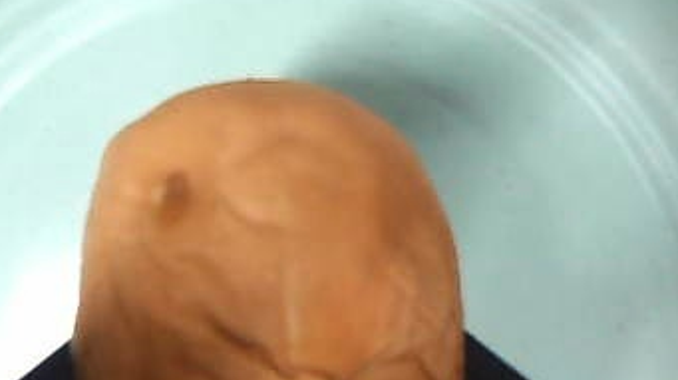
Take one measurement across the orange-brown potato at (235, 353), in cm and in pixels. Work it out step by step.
Physical size ≈ 4.5 cm
Edge pixels: (74, 353), (462, 353)
Size in pixels = 462 - 74 = 388 px
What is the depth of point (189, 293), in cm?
9.7
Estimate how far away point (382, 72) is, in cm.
16.1
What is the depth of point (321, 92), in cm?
11.8
